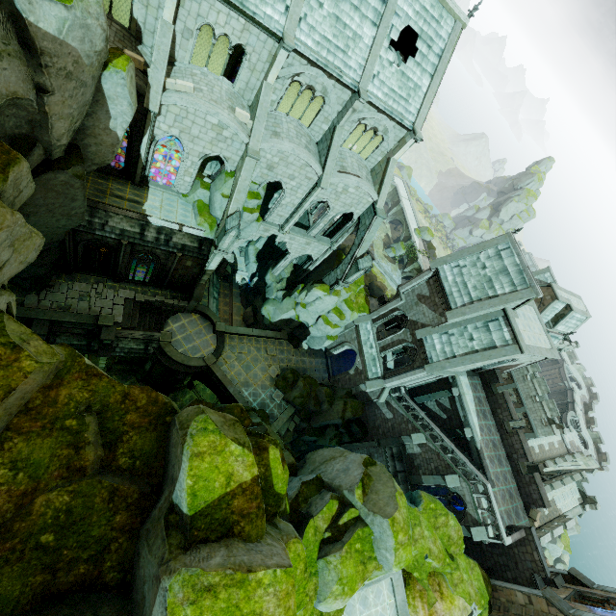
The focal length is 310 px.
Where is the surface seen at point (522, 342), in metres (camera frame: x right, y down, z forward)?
(15.59, 2.49, 22.42)

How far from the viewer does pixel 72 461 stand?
8930mm

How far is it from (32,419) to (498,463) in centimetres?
3003

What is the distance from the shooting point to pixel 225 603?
270 inches

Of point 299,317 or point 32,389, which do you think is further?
point 299,317

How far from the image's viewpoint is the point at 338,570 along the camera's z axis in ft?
43.0

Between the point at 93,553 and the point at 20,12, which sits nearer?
the point at 93,553

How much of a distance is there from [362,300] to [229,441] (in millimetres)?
24907

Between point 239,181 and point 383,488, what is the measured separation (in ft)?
66.2

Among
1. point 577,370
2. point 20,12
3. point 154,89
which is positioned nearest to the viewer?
point 20,12

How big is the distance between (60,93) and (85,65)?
1.35 metres

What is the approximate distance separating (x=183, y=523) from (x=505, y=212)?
93.5 meters

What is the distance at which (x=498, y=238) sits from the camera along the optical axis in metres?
24.3

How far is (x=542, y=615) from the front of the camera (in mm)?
18422

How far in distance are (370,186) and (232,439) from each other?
22167 millimetres

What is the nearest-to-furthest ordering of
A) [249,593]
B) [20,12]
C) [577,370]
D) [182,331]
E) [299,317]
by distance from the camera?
[249,593], [20,12], [182,331], [299,317], [577,370]

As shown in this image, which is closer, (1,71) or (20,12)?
(20,12)

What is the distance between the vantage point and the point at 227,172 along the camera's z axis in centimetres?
2198

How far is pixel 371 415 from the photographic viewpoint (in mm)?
31375

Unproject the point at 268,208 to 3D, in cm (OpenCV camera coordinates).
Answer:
(-541, -1348, 4169)

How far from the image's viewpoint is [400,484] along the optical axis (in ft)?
86.5

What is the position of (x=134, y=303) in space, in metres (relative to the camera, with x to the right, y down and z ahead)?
(-14.57, -0.36, 25.83)

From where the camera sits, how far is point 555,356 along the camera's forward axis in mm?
25000
